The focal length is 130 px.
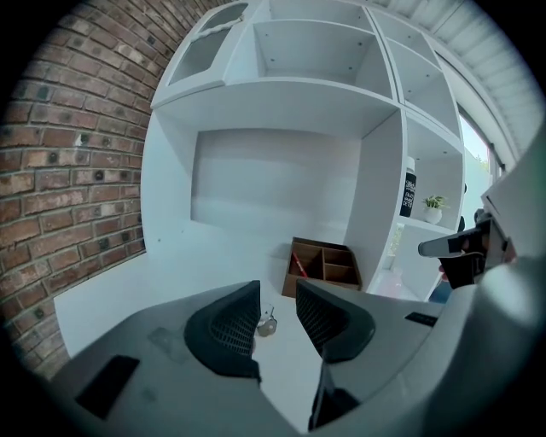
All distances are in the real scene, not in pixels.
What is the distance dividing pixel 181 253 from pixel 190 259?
6.1 centimetres

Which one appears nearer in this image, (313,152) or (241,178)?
(313,152)

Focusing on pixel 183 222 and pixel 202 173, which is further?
pixel 202 173

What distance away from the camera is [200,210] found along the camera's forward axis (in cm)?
62.0

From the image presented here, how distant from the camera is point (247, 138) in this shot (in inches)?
20.48

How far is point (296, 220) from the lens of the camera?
0.56 m

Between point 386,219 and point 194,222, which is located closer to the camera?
point 386,219

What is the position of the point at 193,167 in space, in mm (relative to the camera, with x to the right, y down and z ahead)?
(-425, -265, 580)

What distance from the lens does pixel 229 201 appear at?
1.933 ft

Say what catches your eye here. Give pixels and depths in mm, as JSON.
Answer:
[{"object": "box", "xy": [324, 265], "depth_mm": 312}]

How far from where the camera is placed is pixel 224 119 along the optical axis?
37.1 centimetres

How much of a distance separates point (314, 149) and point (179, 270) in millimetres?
652

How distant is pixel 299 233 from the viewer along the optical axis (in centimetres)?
57.4

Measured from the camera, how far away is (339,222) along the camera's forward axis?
1.768 ft

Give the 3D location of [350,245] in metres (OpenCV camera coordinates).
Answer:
(0.243, 0.087, 0.378)

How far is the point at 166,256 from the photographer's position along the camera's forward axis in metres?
0.35

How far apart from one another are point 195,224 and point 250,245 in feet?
0.90

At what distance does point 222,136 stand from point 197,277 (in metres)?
0.60
